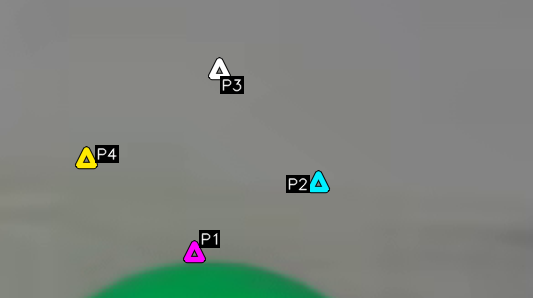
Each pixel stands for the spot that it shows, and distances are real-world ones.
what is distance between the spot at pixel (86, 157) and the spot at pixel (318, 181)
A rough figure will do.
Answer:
Just about 17 centimeters.
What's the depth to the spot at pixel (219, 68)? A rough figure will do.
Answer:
45 centimeters or so.
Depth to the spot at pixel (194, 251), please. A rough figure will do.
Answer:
Looks like 49 centimeters.
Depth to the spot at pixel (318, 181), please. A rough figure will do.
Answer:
It's 52 centimeters away.
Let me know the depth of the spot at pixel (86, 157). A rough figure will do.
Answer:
About 49 centimeters.
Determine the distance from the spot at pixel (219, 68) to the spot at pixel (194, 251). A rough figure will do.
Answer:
Just about 13 centimeters.
